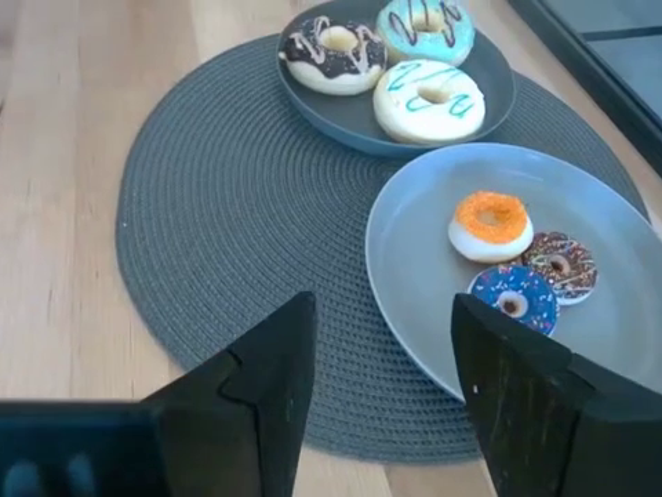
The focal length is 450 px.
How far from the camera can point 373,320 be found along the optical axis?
0.254 metres

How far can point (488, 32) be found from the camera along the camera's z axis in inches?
17.24

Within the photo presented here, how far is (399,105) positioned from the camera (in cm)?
31.1

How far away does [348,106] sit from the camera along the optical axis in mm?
340

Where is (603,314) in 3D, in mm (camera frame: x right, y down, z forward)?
(164, 39, 264)

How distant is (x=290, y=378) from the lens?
0.077m

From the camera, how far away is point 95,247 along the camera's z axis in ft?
0.874

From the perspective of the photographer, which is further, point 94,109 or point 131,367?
point 94,109

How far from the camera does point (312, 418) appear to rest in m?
0.221

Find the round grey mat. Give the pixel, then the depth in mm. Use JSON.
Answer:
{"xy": [221, 220], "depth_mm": 284}

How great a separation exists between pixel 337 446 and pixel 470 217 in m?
0.148

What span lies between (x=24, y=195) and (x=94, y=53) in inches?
5.95

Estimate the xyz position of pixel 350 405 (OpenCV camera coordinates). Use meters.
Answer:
(0.010, 0.079, 0.227)

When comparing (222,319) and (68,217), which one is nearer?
(222,319)

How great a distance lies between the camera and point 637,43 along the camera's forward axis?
213.0 centimetres

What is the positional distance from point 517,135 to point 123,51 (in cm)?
32.9

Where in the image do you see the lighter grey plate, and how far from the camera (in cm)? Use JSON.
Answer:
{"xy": [633, 276], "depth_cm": 27.1}

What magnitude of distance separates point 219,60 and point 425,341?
285mm

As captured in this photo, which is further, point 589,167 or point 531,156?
point 589,167
